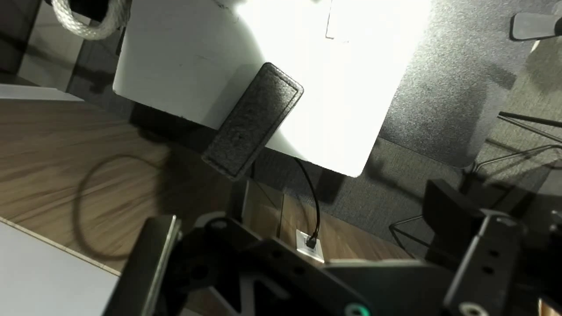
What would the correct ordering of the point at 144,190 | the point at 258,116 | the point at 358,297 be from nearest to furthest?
the point at 358,297
the point at 258,116
the point at 144,190

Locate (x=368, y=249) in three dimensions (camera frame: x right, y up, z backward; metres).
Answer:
(0.316, -0.332, -1.160)

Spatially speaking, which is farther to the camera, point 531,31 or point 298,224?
point 298,224

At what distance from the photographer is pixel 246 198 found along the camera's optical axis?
136 mm

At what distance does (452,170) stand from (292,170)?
697 mm

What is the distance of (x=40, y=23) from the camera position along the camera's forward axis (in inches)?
51.35

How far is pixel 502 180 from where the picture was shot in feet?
4.705

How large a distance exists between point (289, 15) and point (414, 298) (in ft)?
1.035

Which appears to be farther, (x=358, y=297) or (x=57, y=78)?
(x=57, y=78)

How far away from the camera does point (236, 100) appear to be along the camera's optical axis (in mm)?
356

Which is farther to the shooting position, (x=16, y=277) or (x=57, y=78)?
(x=57, y=78)

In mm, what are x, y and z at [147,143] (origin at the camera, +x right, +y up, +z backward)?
(-479, 51, -1158)

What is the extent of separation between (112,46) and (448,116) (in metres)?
1.314

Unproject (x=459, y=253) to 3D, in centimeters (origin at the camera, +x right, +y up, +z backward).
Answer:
(7.1, -3.8, -12.9)

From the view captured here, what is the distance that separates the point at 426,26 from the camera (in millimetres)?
390

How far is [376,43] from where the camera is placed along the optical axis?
33.5cm

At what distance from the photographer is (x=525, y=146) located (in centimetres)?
140.5

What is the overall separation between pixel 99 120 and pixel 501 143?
5.380 feet

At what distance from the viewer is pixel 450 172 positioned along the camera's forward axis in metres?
1.400

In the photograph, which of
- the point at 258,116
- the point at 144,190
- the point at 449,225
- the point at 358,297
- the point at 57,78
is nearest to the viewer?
the point at 358,297

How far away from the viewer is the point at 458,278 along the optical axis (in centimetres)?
8.1

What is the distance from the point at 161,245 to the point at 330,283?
0.053 m

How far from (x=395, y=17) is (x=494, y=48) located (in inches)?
6.21
